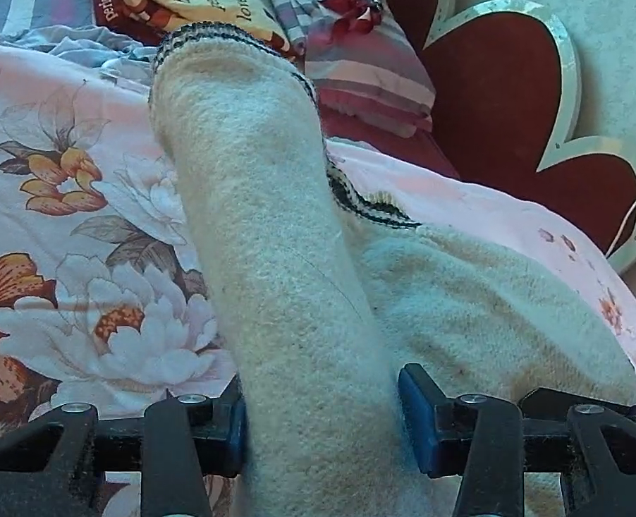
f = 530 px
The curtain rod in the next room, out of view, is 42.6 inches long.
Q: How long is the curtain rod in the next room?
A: The curtain rod is 42.6 inches long.
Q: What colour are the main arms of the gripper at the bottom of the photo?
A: The gripper's main arms are black.
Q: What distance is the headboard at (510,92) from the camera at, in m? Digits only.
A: 1.478
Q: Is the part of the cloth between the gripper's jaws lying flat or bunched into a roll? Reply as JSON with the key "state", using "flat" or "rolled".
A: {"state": "rolled"}
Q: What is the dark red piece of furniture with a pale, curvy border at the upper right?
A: It is the headboard of a bed.
